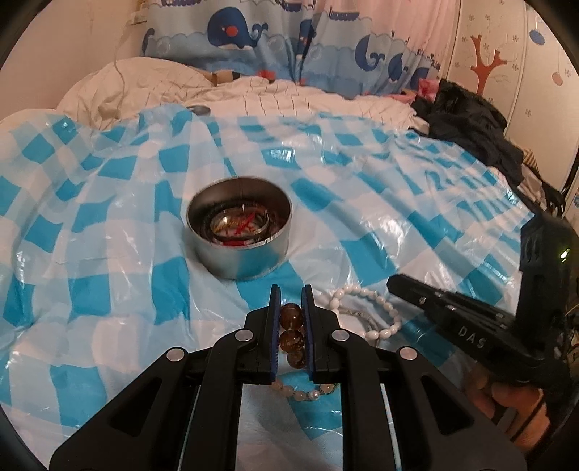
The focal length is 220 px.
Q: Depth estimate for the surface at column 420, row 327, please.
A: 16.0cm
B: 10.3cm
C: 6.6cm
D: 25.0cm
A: A
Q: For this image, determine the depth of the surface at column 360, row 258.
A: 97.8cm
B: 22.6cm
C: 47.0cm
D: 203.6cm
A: B
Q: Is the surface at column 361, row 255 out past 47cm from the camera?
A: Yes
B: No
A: B
